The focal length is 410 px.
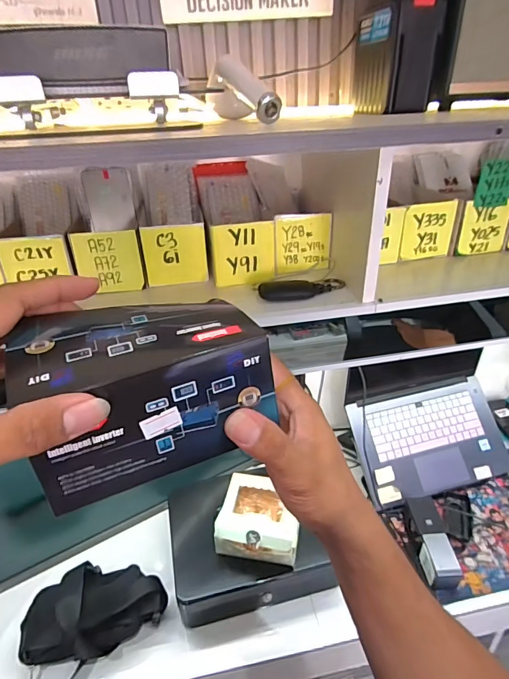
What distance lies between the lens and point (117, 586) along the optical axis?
2.279ft

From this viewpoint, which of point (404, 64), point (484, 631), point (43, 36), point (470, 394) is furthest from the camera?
point (470, 394)

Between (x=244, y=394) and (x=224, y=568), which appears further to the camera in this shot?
(x=224, y=568)

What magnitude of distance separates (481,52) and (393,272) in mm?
314

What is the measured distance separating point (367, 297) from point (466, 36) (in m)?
0.357

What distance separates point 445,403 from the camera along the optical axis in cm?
95.4

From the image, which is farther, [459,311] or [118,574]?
[459,311]

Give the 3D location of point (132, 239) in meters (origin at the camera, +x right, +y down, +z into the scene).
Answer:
(-0.174, -0.142, 0.583)

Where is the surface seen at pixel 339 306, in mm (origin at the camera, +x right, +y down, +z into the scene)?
(118, -45, 566)

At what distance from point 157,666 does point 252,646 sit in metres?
0.158

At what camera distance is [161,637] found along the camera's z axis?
0.686m

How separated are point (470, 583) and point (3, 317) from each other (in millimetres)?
858

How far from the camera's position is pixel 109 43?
40.7cm

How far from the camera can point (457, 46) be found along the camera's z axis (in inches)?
20.84

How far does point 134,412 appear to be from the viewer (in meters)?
0.217

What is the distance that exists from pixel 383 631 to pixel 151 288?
0.508 metres

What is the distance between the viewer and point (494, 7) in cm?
51.5

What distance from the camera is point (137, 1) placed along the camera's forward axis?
61.9 centimetres

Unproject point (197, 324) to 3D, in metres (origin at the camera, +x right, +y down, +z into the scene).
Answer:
(-0.034, -0.009, 0.245)

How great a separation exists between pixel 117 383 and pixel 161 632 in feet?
2.213

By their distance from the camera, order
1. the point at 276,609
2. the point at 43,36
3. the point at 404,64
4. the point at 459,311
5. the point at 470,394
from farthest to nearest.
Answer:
the point at 459,311 → the point at 470,394 → the point at 276,609 → the point at 404,64 → the point at 43,36

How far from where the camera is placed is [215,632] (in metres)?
0.692

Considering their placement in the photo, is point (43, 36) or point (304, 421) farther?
point (43, 36)
